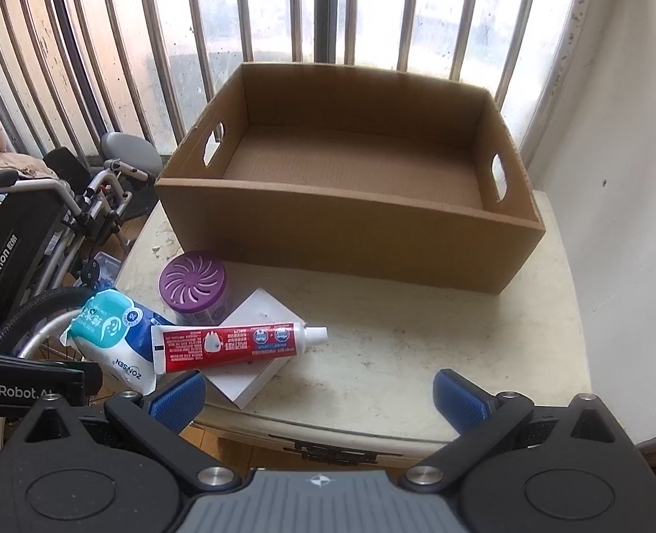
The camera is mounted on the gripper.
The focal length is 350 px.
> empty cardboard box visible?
yes
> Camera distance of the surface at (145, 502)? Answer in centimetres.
4.1 centimetres
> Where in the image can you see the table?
(419, 344)
